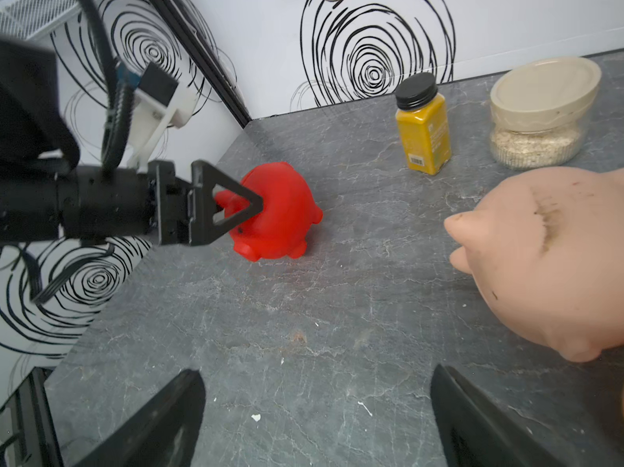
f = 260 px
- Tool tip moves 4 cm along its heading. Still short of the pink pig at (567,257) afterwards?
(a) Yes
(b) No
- a
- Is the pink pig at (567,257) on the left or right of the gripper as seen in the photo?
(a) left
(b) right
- b
